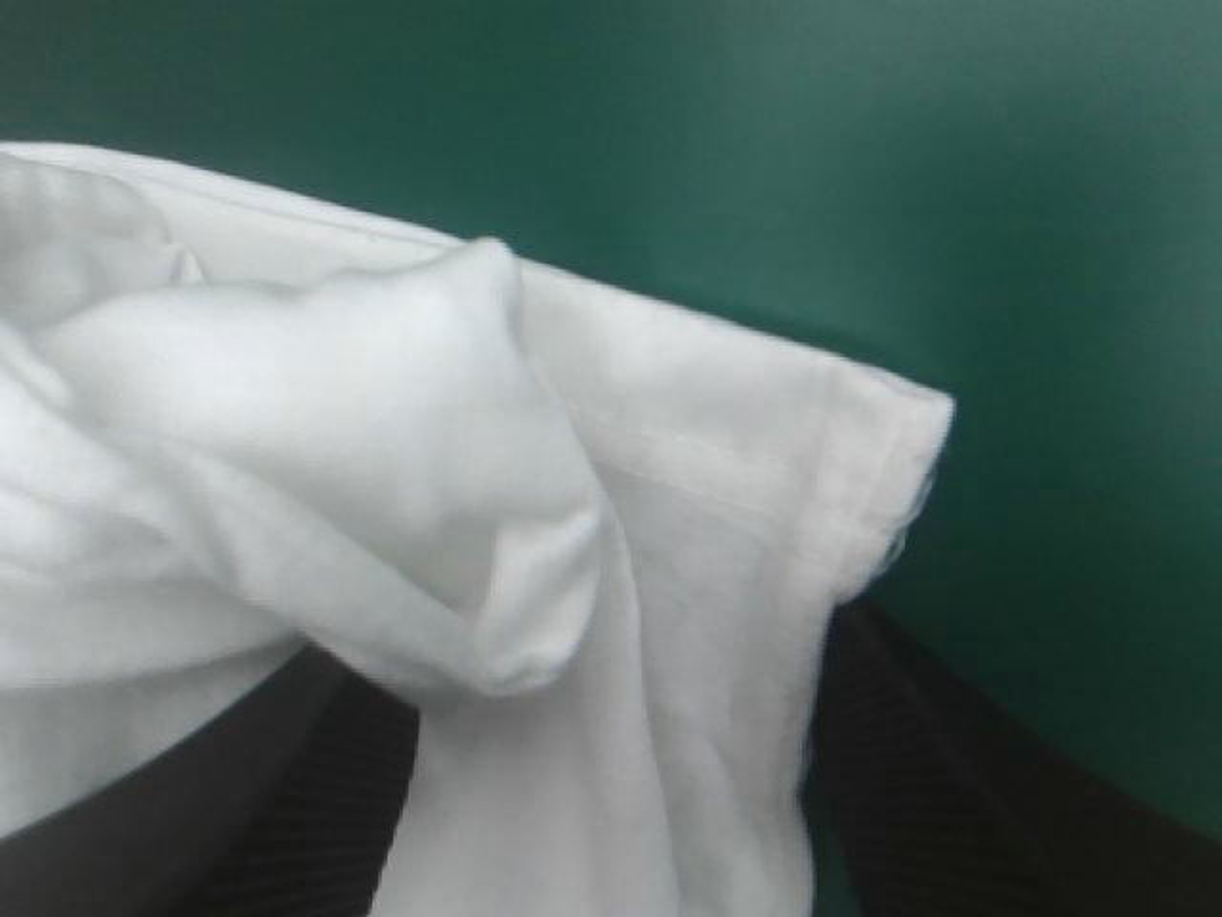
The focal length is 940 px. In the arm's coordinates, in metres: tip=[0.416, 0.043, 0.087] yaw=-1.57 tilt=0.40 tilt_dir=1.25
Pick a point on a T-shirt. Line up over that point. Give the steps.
T-shirt: at (459, 478)
Where the gripper would land: (619, 662)
Gap right in the picture ≈ -0.019 m
Gap up in the picture ≈ 0.025 m
Picture right, in the arm's axes = (cos(yaw), sin(yaw)) = (cos(-1.57), sin(-1.57)) = (0.001, -1.000)
Picture up, in the arm's axes = (-sin(yaw), cos(yaw)) = (1.000, 0.001)
Move = gap right × picture right + gap up × picture up = -0.019 × (0.001, -1.000) + 0.025 × (1.000, 0.001) = (0.025, 0.019) m
New position = tip + move = (0.416, 0.043) + (0.025, 0.019) = (0.441, 0.062) m
Length of the move = √(0.025² + 0.019²) = 0.031 m
Lined up before moving (within 0.02 m)? 0.031 ≥ 0.02, so no
